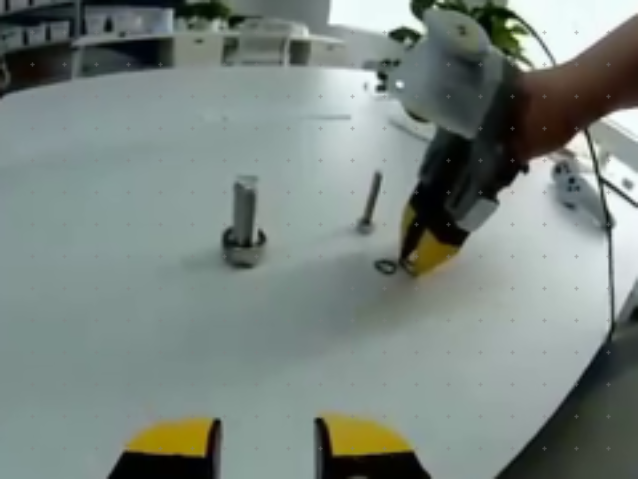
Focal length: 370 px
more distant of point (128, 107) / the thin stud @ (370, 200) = point (128, 107)
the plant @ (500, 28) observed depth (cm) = 81.2
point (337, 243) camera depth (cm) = 33.7
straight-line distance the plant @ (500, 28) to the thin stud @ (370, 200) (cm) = 84.9
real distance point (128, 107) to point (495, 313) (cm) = 67.0
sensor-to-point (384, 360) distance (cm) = 23.5
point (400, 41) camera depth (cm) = 90.5
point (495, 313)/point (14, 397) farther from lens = point (495, 313)
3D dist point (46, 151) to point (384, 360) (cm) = 51.1
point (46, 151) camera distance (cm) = 41.6
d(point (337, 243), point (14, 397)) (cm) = 28.4
